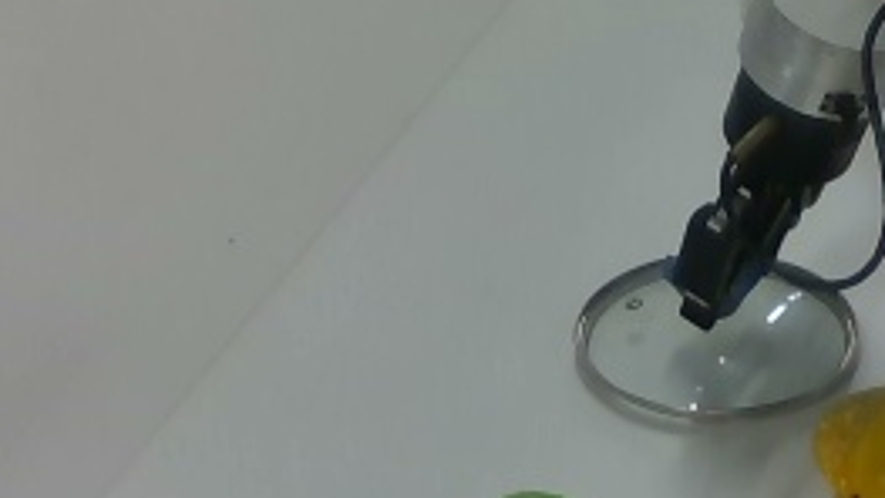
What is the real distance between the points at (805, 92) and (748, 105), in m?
0.046
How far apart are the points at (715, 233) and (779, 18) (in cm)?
12.6
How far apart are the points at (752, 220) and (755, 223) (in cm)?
0.9
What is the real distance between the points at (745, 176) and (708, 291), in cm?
6.8
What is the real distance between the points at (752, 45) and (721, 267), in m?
0.125
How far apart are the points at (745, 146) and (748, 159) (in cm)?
0.8
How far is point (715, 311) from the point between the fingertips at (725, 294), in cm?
4.2
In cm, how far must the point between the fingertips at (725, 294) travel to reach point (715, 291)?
8.2
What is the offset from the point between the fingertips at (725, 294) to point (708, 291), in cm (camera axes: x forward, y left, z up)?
-8.3, 1.6, -0.1
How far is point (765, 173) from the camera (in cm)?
107.9
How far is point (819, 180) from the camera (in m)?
1.081
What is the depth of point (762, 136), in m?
1.066
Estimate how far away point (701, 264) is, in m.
1.103
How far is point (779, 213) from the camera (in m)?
1.111
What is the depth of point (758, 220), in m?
1.111
